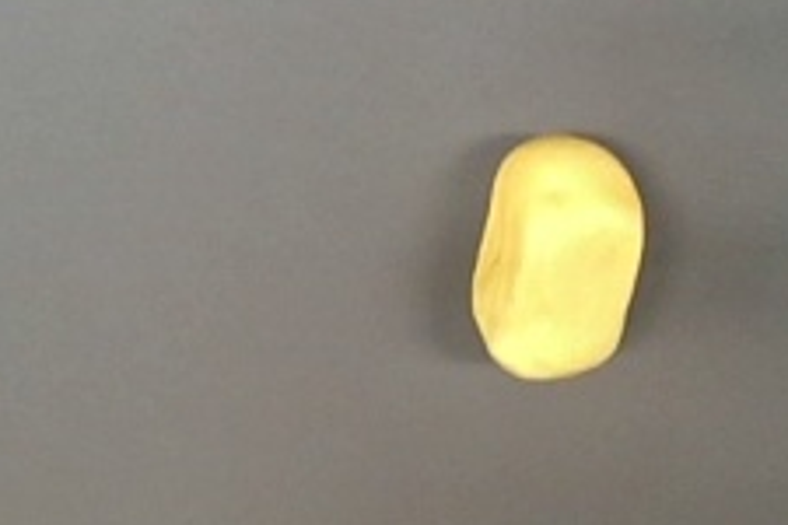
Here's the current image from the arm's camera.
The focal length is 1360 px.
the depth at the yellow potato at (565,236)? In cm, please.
48.3 cm.
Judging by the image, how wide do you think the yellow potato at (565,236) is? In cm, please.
5.8 cm.
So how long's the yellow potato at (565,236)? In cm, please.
9.0 cm.
